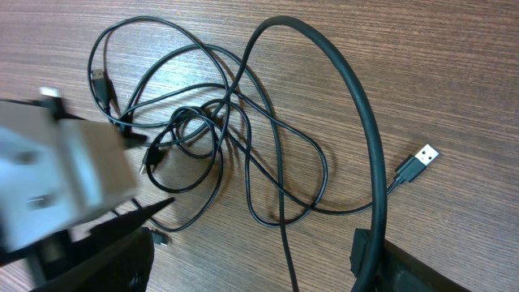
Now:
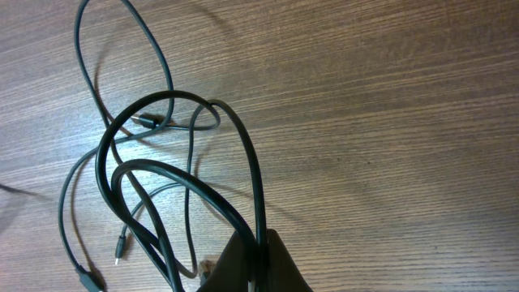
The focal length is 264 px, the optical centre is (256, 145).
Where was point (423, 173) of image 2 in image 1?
out of view
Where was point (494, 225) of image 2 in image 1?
out of view
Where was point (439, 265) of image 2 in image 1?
out of view
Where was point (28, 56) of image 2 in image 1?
out of view
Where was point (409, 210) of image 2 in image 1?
out of view
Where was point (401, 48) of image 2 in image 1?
out of view
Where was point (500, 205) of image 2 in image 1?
out of view
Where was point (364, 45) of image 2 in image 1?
out of view
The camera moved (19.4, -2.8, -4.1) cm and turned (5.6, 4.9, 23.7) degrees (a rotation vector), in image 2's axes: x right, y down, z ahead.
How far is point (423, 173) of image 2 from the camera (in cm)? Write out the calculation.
In image 1: out of view, so can't triangulate
Estimated depth ≈ 19.8 cm
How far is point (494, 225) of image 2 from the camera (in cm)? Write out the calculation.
In image 1: out of view, so can't triangulate
Estimated depth ≈ 18.8 cm
